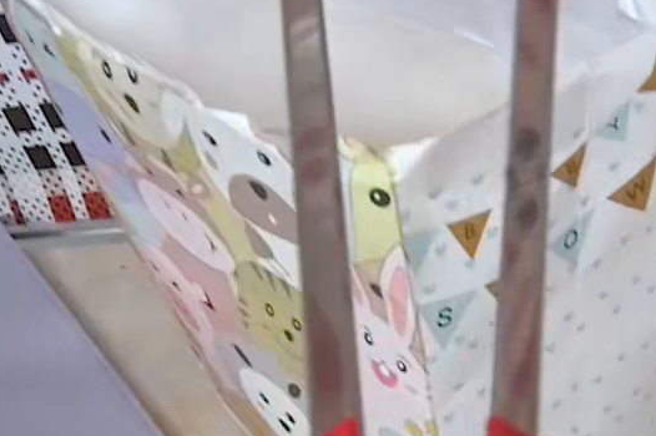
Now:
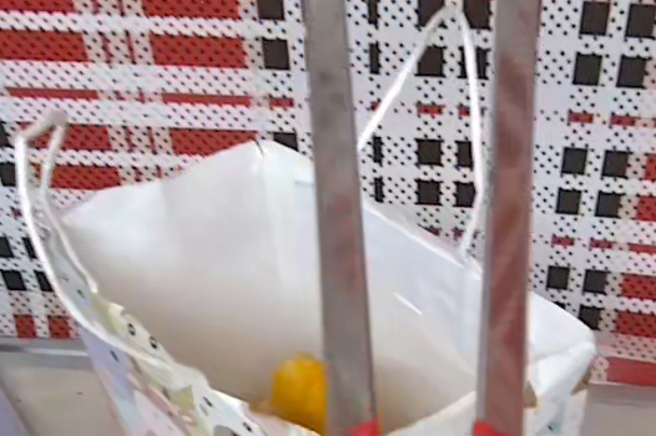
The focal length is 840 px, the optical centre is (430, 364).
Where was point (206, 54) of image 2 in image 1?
out of view
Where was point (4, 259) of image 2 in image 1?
[25, 133]
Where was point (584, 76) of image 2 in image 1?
out of view
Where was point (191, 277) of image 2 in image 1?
[197, 53]
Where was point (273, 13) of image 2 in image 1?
out of view
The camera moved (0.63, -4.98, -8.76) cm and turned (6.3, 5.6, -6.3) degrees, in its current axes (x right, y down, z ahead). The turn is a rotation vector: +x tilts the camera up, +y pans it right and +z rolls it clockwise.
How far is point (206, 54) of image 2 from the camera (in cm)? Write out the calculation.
In image 1: out of view, so can't triangulate
Depth ≈ 59.6 cm
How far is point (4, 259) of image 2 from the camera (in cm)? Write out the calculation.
In image 1: (25, 133)
Lens distortion: small, but non-square pixels can throw off triangulation
Depth ≈ 72.5 cm
